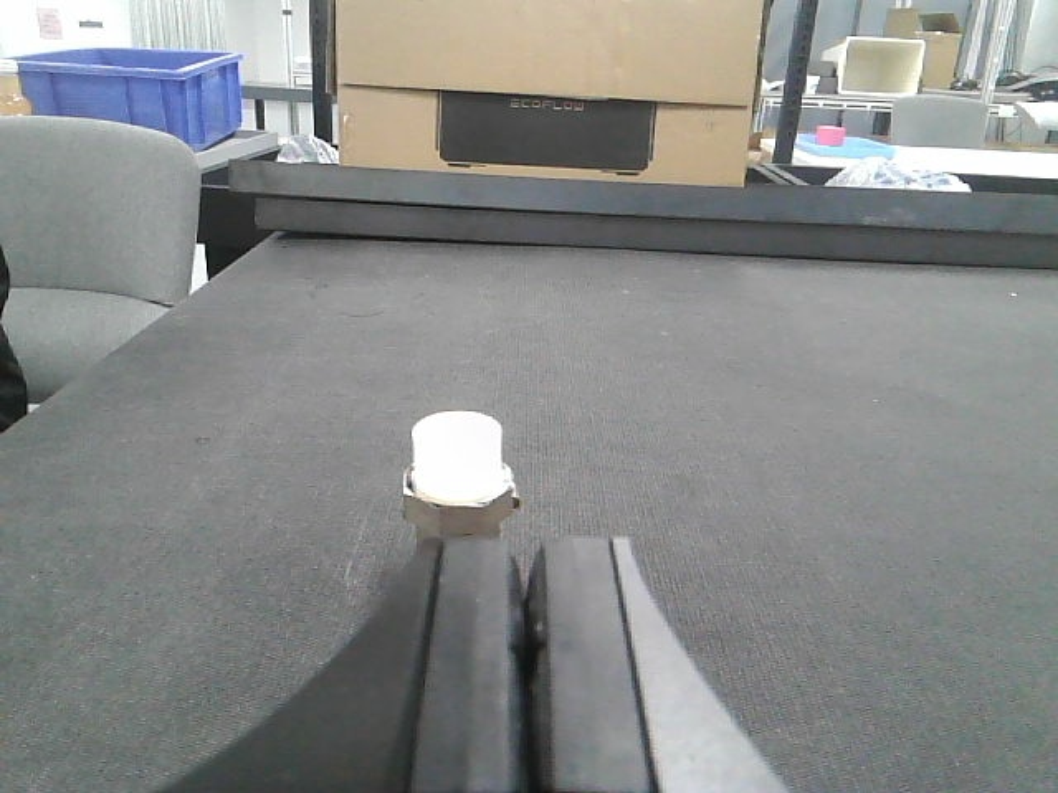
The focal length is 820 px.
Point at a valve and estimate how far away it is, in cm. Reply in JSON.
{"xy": [460, 476], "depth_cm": 28.6}
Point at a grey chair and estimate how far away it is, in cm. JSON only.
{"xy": [91, 232], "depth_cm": 115.3}
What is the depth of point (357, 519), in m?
0.41
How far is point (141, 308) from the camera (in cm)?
115.7
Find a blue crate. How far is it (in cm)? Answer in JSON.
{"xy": [134, 91], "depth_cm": 145.7}
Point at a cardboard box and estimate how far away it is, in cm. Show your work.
Position in the image: (546, 85)
Opposite edges: (338, 92), (752, 92)
Size in pixels = 752 - 338 = 414 px
Real size ≈ 46.2 cm
Depth = focal length * real size / size in pixels = 820 * 46.2 / 414 = 91.5 cm
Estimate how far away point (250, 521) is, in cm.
40.5
